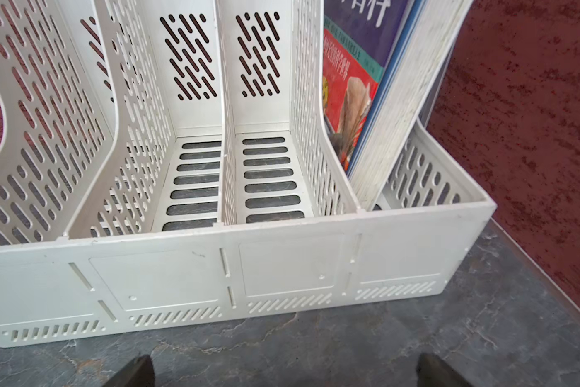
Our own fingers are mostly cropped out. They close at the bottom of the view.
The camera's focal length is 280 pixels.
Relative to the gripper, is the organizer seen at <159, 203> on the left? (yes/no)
Yes
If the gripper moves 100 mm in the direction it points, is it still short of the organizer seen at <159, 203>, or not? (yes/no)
Yes
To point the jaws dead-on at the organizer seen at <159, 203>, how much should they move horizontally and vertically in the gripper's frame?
127 mm to the left / 33 mm down
